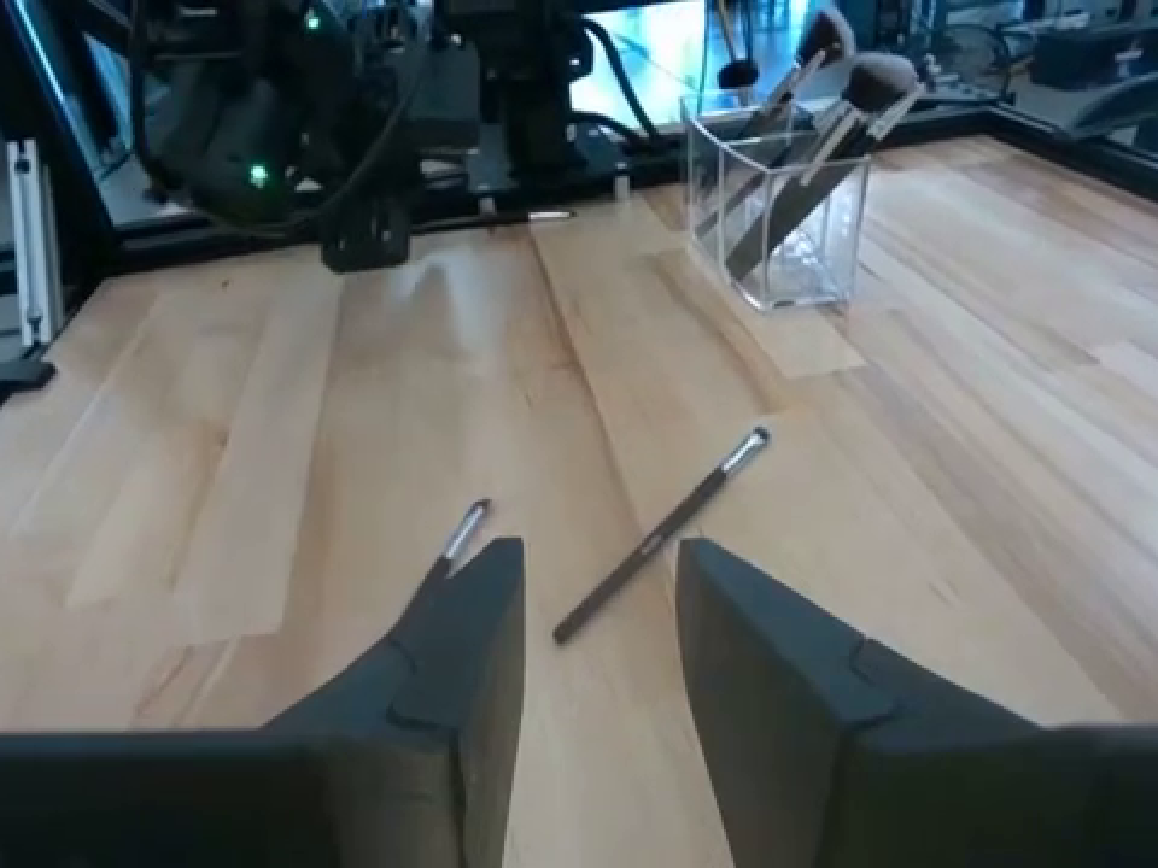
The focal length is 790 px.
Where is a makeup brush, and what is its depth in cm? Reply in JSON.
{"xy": [886, 88], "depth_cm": 37.1}
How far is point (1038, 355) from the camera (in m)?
0.367
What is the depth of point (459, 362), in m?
0.429
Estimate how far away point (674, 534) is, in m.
0.301
